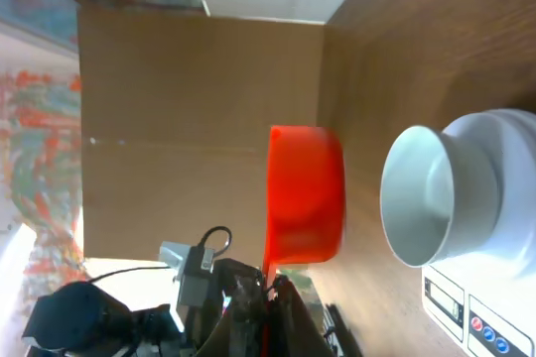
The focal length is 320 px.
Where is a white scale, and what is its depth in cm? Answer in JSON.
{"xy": [497, 289], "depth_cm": 25.5}
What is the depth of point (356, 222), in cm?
65.1
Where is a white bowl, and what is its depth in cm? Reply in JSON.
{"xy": [438, 191], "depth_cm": 31.3}
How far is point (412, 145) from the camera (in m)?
0.303
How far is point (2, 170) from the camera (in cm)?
191.7
